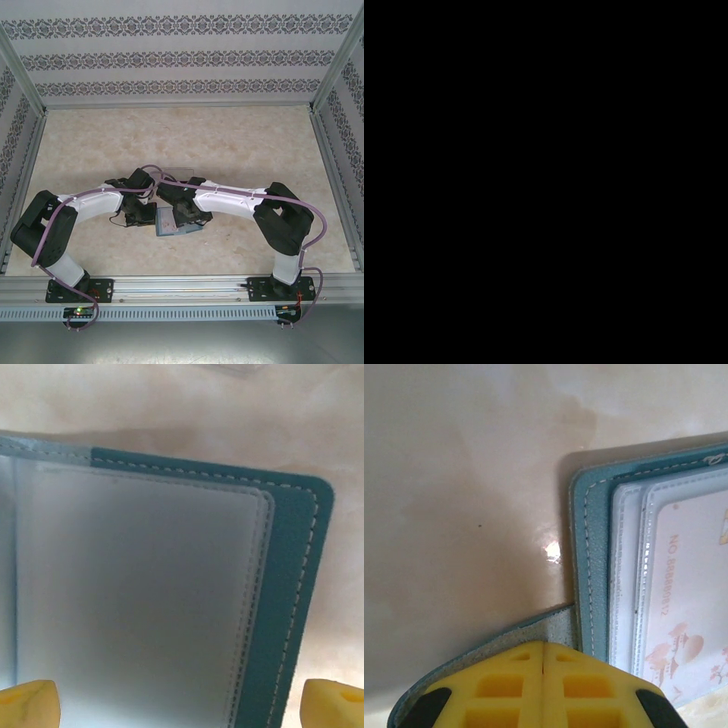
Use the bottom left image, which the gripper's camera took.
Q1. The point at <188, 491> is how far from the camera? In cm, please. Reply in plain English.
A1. Relative to the camera, the point at <188, 491> sits at a depth of 8.9 cm.

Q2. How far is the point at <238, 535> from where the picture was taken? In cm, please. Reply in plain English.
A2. Seen from the camera, the point at <238, 535> lies at a depth of 9.0 cm.

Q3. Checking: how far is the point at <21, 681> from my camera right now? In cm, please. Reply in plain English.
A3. Seen from the camera, the point at <21, 681> lies at a depth of 10.1 cm.

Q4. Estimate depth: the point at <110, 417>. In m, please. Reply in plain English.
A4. From the viewpoint of this photo, the point at <110, 417> is 0.097 m away.

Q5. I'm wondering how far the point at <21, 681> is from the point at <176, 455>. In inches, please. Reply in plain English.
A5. Measured point to point, the point at <176, 455> and the point at <21, 681> are 3.0 in apart.

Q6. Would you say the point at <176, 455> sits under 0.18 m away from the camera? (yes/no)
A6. Yes

